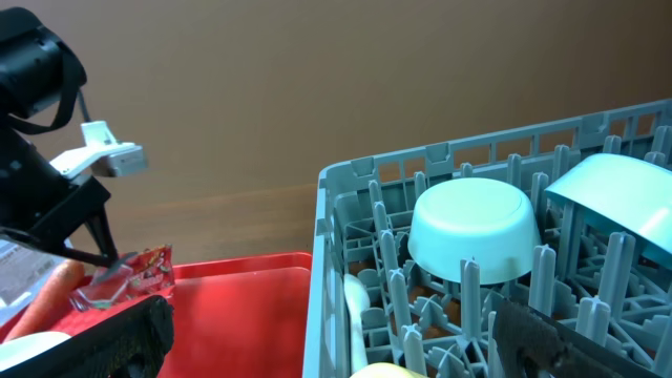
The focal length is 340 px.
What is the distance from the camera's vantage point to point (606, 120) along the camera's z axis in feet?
1.314

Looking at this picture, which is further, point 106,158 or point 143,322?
point 106,158

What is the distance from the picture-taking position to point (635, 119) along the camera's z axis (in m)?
0.399

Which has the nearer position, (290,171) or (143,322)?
(143,322)

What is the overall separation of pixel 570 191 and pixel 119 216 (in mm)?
774

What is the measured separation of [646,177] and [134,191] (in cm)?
79.8

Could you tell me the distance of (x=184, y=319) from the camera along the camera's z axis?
0.379m

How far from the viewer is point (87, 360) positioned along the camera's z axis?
0.063 m

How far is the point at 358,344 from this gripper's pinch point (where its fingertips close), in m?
0.186

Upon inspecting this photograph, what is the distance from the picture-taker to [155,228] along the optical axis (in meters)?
0.617

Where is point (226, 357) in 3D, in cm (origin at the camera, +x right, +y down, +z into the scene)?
(-10.1, 16.0, 32.0)

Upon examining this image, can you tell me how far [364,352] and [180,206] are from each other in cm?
54.9

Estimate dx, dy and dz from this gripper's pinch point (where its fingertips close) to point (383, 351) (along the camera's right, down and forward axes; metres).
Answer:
(0.041, 0.095, 0.175)

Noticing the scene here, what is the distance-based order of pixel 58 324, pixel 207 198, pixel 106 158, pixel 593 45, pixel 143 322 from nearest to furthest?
pixel 143 322 < pixel 106 158 < pixel 58 324 < pixel 593 45 < pixel 207 198

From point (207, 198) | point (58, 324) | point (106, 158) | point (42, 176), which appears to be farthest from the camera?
point (207, 198)

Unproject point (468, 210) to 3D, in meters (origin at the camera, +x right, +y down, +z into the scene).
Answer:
(0.116, 0.019, 0.291)

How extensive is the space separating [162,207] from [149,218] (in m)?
0.041

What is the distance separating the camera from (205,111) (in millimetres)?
621

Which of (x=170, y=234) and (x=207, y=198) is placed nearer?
(x=170, y=234)

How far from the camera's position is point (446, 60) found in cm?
53.7

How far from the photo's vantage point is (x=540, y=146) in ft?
1.389

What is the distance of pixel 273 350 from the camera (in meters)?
0.317

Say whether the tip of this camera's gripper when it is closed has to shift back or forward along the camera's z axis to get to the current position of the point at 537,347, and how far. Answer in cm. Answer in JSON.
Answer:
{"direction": "back", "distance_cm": 1.9}

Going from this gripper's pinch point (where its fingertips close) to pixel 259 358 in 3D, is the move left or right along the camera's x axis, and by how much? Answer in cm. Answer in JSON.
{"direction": "left", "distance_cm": 6.7}

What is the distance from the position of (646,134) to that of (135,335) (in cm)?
54.3

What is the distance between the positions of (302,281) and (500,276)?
212mm

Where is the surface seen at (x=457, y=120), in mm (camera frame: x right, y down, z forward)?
(211, -114, 575)
